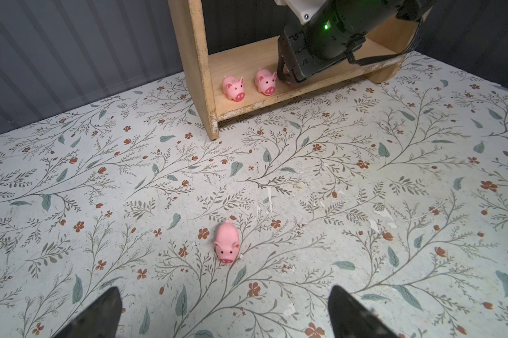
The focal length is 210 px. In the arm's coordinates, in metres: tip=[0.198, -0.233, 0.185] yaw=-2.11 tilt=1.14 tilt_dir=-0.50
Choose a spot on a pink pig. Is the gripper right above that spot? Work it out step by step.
Pink pig: at (227, 244)
Where the gripper would land: (237, 333)
Gap right in the image ≈ -0.008 m
Gap up in the image ≈ 0.085 m
Image right, in the arm's axes = (cos(yaw), sin(yaw)) = (cos(-2.11), sin(-2.11)) = (-0.513, -0.858)
Image up, in the arm's axes = (-sin(yaw), cos(yaw)) = (0.858, -0.513)
Move = gap right × image right + gap up × image up = -0.008 × (-0.513, -0.858) + 0.085 × (0.858, -0.513) = (0.077, -0.037) m
Target = tip + move = (0.198, -0.233) + (0.077, -0.037) = (0.275, -0.270) m
Length of the move = √(0.077² + (-0.037)²) = 0.085 m
Lined up (within 0.02 m)? 0.085 ≥ 0.02, so no
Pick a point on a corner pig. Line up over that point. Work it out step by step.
Corner pig: at (264, 78)
Where the gripper would land: (237, 333)
Gap right in the image ≈ 0.064 m
Gap up in the image ≈ 0.321 m
Image right, in the arm's axes = (cos(yaw), sin(yaw)) = (cos(-2.11), sin(-2.11)) = (-0.513, -0.858)
Image up, in the arm's axes = (-sin(yaw), cos(yaw)) = (0.858, -0.513)
Move = gap right × image right + gap up × image up = 0.064 × (-0.513, -0.858) + 0.321 × (0.858, -0.513) = (0.243, -0.220) m
Target = tip + move = (0.198, -0.233) + (0.243, -0.220) = (0.441, -0.453) m
Length of the move = √(0.243² + (-0.220)²) = 0.328 m
Already lined up (within 0.02 m)? 0.328 ≥ 0.02, so no
